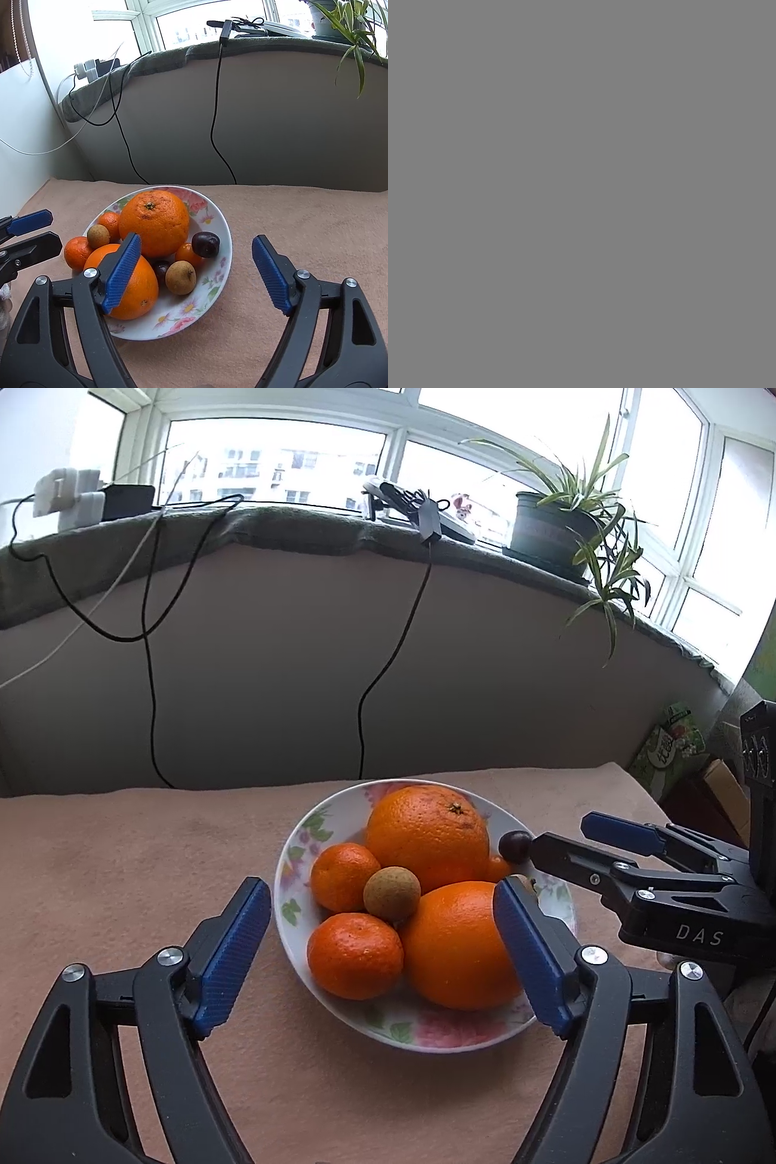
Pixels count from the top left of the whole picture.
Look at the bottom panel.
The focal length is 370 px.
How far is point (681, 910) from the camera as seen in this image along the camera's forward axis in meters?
0.10

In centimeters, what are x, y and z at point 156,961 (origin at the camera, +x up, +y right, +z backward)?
(-4.4, -5.5, -6.6)

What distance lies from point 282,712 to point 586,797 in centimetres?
34.4

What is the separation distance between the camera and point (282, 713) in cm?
38.4

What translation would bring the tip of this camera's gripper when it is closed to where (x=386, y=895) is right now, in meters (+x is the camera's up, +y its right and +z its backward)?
(-0.015, 0.002, -0.028)

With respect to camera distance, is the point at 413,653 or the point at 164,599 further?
the point at 413,653

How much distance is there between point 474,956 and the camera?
138 millimetres

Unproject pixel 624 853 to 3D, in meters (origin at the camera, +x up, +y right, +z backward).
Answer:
(-0.073, 0.227, -0.293)

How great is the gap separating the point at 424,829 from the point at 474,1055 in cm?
13.0

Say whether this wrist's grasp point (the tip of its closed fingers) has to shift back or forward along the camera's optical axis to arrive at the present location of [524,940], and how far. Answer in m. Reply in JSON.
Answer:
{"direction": "back", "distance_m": 0.046}

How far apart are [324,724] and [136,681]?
0.713ft

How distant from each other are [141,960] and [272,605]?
30.9 centimetres

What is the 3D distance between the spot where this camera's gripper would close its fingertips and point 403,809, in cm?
7.5

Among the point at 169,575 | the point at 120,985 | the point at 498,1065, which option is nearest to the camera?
the point at 120,985

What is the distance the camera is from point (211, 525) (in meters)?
0.24

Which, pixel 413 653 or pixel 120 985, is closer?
pixel 120 985

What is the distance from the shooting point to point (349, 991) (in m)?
0.13

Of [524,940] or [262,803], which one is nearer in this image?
[524,940]

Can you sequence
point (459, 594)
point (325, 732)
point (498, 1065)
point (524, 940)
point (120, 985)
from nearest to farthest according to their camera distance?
point (120, 985), point (524, 940), point (498, 1065), point (459, 594), point (325, 732)

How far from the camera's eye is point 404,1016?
0.479 feet

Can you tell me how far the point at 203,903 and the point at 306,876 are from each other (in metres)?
0.07

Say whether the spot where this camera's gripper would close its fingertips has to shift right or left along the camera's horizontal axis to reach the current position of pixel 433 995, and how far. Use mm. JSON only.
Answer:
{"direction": "right", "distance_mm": 23}

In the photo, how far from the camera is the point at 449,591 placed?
35.9cm

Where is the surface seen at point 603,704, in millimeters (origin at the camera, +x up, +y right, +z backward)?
(130, 389, -572)

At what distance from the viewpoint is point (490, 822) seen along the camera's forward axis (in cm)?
25.6

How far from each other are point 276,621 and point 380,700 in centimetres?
15.3

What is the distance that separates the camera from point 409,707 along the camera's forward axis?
1.441ft
